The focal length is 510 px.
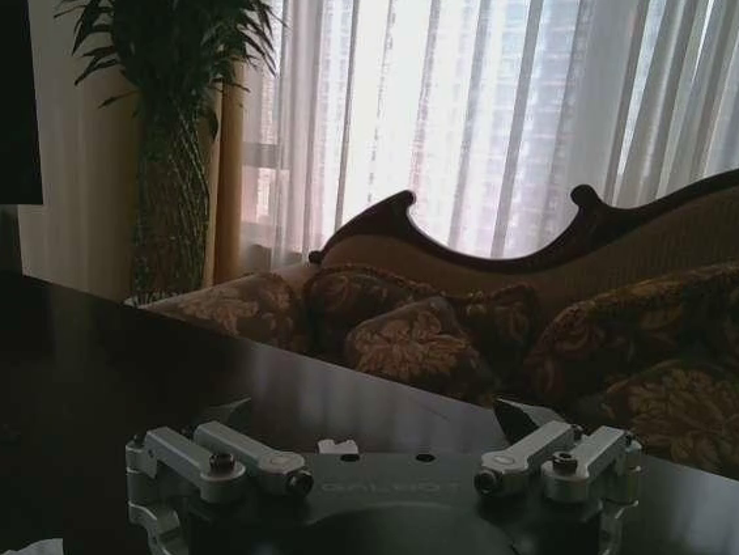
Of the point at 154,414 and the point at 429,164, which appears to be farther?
the point at 429,164

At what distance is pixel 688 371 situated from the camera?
1.133 meters

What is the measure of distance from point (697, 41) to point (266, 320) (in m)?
1.766

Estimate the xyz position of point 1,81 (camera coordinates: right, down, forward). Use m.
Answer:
(-1.409, -0.751, 1.915)

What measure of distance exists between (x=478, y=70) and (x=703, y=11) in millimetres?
772

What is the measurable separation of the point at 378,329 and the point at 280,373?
954mm

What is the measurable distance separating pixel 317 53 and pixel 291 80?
0.616 feet

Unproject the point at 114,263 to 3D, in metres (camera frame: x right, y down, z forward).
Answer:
(-1.392, -0.075, 2.741)

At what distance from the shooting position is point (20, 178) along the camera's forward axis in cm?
201.5

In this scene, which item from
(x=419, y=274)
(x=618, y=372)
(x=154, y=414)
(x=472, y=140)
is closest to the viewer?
(x=154, y=414)

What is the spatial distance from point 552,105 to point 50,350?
202.1cm

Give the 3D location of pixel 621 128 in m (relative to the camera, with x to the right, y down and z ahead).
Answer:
(0.948, -0.558, 1.964)

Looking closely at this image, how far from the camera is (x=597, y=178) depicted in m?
2.017

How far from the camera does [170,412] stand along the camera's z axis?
0.374 meters

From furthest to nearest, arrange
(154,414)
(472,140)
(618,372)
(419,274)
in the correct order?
(472,140), (419,274), (618,372), (154,414)

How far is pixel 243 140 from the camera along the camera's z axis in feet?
8.735

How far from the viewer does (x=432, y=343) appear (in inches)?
51.79

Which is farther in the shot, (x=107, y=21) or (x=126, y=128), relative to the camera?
(x=126, y=128)

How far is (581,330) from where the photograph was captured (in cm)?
129.0

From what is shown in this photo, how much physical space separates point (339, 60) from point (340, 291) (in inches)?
52.39

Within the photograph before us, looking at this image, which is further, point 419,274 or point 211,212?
point 211,212

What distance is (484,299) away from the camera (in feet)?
4.824

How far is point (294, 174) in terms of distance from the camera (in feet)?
8.535
